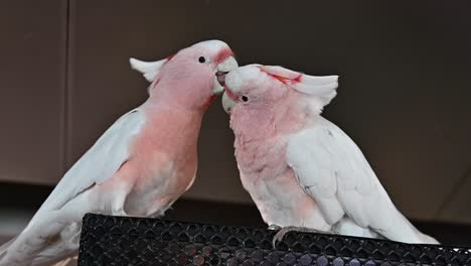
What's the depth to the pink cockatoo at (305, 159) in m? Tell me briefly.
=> The pink cockatoo at (305, 159) lies at roughly 1.18 m from the camera.
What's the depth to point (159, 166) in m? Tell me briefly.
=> Point (159, 166) lies at roughly 1.26 m from the camera.
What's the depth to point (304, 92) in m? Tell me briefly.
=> Point (304, 92) lies at roughly 1.21 m from the camera.
